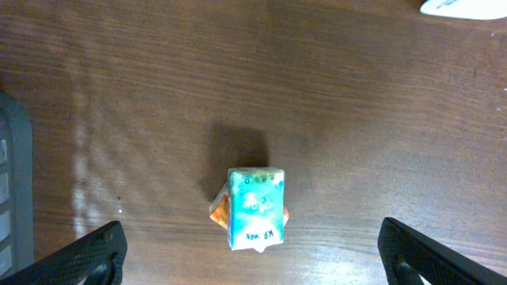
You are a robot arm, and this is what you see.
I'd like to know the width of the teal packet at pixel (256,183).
About 0.052 meters.
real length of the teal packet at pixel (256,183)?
Maybe 0.080 meters.
